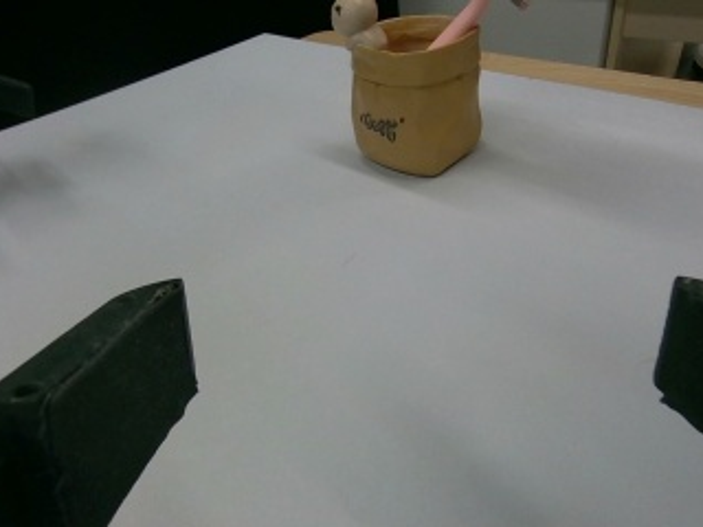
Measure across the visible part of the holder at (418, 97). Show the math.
Real size ≈ 7.5 cm
Edges: (352, 96), (477, 96)
Apparent size = 477 − 352 = 125 px
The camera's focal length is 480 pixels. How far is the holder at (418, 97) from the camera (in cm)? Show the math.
Distance = focal length × real size / apparent size = 480 × 7.5 / 125 = 28.8 cm
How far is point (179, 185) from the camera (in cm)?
33.8
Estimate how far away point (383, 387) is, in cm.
18.5
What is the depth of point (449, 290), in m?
0.22
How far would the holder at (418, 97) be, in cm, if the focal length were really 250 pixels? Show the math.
Distance = focal length × real size / apparent size = 250 × 7.5 / 125 = 15.0 cm
